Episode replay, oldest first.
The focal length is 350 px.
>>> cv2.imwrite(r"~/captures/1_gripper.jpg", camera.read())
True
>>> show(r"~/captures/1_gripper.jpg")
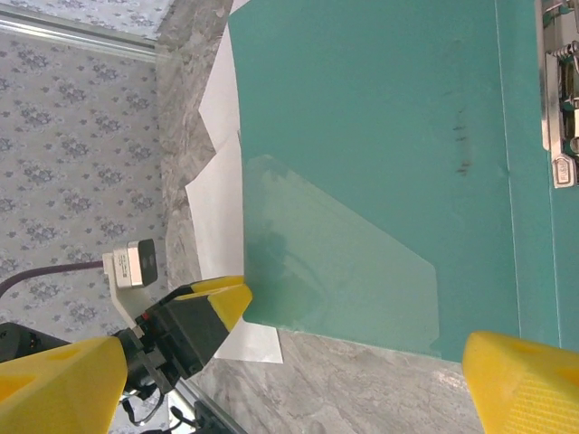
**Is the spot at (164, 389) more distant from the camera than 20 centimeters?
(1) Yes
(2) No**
(1) Yes

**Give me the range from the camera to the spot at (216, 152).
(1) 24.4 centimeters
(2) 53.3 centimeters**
(2) 53.3 centimeters

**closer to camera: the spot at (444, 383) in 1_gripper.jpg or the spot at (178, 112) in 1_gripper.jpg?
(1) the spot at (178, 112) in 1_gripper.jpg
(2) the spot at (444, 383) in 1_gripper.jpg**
(2) the spot at (444, 383) in 1_gripper.jpg

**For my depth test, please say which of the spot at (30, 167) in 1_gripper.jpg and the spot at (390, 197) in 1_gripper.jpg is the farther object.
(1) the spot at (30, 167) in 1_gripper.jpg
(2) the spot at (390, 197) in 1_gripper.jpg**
(1) the spot at (30, 167) in 1_gripper.jpg

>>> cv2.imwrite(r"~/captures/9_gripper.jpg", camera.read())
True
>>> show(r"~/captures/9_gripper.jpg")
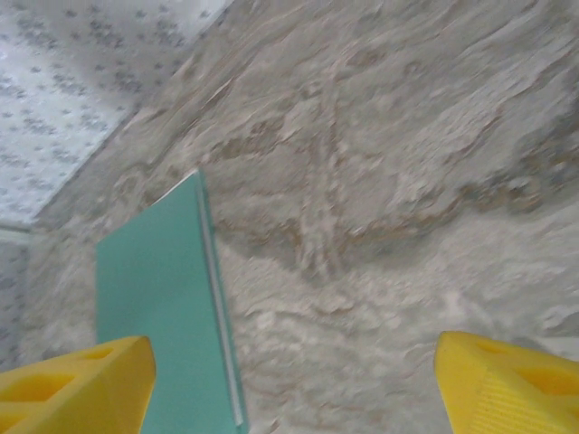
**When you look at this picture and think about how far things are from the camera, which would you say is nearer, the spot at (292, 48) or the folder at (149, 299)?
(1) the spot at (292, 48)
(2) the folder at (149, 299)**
(1) the spot at (292, 48)

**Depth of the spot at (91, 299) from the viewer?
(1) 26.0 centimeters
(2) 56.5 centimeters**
(2) 56.5 centimeters

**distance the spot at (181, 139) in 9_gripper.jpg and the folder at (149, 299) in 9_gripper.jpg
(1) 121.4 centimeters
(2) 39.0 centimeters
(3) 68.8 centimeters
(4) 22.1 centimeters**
(4) 22.1 centimeters

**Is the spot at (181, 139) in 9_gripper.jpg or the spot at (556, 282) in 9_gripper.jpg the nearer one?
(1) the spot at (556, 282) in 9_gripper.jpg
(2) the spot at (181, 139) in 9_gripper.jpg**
(1) the spot at (556, 282) in 9_gripper.jpg

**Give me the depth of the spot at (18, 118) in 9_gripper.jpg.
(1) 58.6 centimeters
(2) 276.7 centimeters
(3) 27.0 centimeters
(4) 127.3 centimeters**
(1) 58.6 centimeters

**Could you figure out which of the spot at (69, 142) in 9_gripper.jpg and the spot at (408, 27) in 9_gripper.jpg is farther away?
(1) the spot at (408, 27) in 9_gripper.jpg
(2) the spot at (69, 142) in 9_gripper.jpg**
(2) the spot at (69, 142) in 9_gripper.jpg

